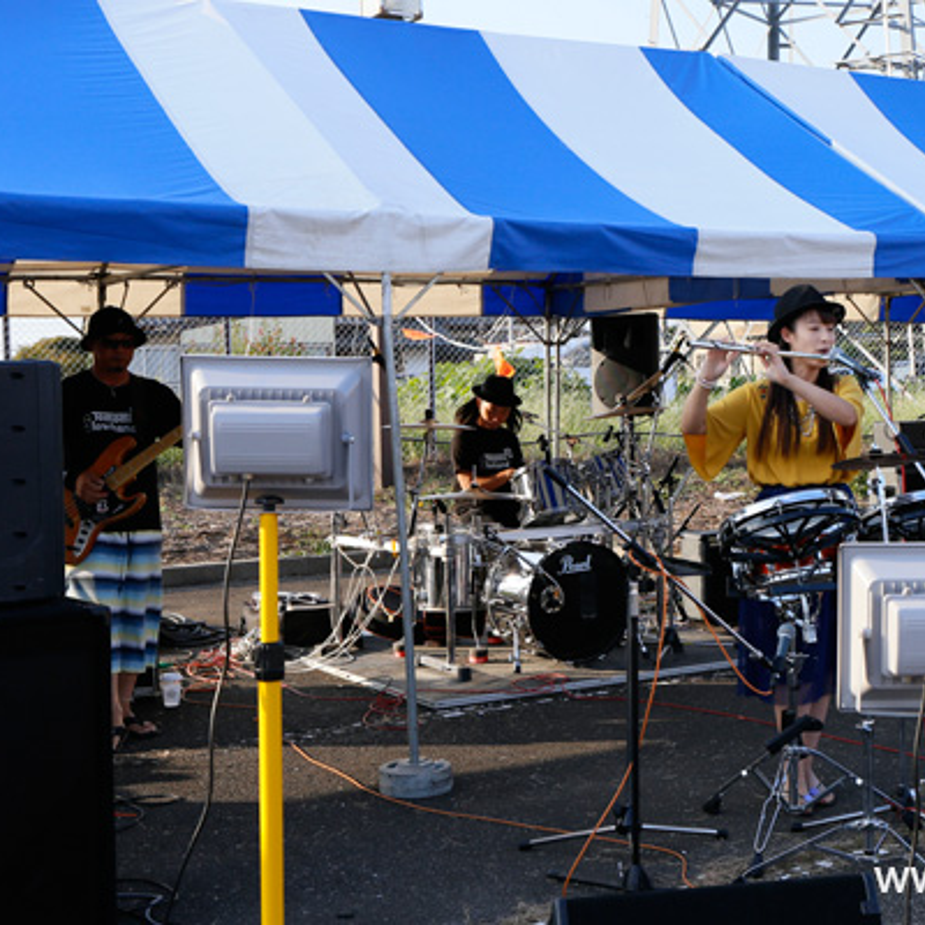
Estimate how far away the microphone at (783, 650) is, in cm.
446.9
